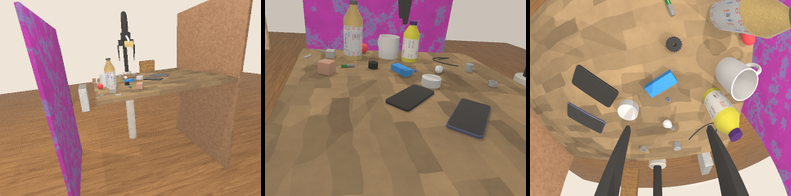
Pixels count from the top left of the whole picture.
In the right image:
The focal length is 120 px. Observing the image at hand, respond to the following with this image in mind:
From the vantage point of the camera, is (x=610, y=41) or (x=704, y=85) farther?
(x=704, y=85)

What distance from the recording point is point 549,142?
40.4cm

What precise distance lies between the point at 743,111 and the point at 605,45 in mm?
835

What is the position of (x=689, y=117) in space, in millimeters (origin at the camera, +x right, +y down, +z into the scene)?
(91, 63, 361)

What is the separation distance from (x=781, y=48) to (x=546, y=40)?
2.737 ft

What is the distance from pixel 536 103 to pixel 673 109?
62.2cm

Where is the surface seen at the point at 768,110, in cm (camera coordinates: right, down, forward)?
(54.2, 6.2, 40.0)

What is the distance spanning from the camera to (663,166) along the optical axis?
0.520 meters

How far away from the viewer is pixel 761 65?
0.414 metres

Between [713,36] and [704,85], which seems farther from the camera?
[704,85]

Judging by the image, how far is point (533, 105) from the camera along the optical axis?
0.328 metres

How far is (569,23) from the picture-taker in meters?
0.187

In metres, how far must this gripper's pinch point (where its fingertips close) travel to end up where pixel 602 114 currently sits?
0.288

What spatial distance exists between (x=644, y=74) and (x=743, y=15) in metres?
0.239

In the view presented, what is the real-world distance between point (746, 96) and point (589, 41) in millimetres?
402

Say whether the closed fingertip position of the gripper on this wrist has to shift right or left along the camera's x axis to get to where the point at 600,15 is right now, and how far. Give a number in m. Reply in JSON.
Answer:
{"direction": "left", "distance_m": 0.148}

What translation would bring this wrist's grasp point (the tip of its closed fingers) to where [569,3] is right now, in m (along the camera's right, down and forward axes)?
(-0.240, -0.278, 0.008)

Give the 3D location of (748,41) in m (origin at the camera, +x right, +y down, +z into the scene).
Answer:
(0.206, -0.133, 0.193)

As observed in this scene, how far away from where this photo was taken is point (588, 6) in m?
0.173

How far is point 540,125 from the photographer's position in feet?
1.214

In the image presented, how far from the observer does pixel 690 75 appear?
28.1 cm

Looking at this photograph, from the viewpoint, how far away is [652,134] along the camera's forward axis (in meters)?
0.403

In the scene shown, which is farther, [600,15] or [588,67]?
[588,67]

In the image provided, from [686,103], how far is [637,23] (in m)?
0.246
